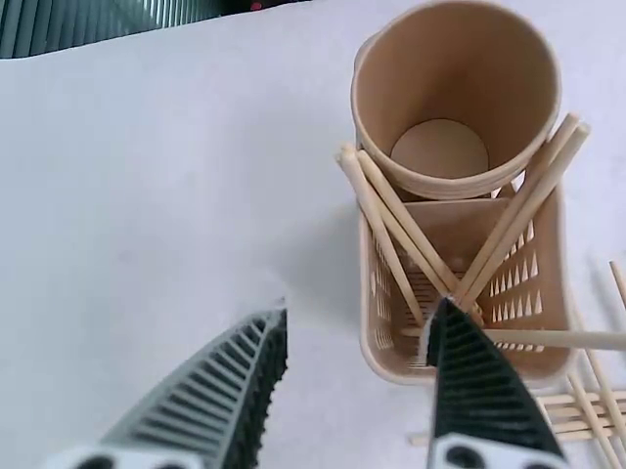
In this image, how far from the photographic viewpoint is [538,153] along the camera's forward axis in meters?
0.168

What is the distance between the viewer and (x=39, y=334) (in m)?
0.397

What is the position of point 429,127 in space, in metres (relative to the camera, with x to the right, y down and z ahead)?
(0.063, -0.060, 0.241)

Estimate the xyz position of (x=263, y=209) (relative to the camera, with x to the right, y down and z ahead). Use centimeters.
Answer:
(-4.1, -2.3, 36.4)

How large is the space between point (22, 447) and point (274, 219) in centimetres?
29.4

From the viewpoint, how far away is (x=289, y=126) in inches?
14.73

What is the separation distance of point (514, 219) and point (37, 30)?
29.51 inches

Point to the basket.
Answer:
(468, 227)

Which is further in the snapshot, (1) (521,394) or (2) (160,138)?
(2) (160,138)

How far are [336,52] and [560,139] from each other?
26.0cm

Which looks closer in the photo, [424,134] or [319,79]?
[424,134]

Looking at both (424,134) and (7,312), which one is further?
(7,312)

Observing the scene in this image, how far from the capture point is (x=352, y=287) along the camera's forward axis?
1.087 ft

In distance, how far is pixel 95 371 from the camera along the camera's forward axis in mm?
374

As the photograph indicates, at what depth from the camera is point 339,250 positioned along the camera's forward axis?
0.340 meters

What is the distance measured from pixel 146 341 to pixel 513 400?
33.5 cm

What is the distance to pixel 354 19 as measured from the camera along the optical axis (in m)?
0.378

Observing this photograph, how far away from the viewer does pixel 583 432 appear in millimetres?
270
